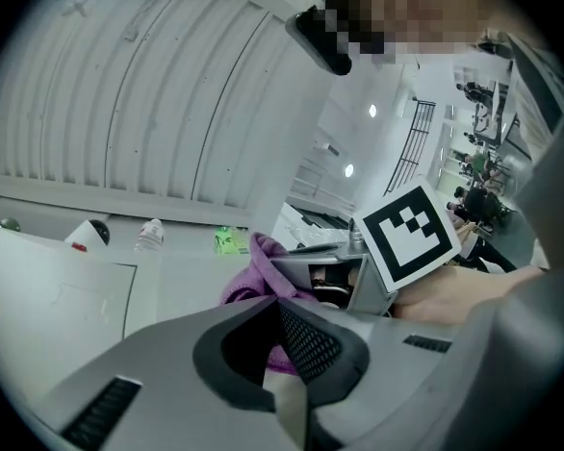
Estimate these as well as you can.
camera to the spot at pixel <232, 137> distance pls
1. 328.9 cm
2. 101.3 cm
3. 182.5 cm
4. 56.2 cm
2

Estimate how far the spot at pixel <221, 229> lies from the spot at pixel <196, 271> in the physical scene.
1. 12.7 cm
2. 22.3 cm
2

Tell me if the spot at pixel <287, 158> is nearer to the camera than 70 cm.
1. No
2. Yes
1

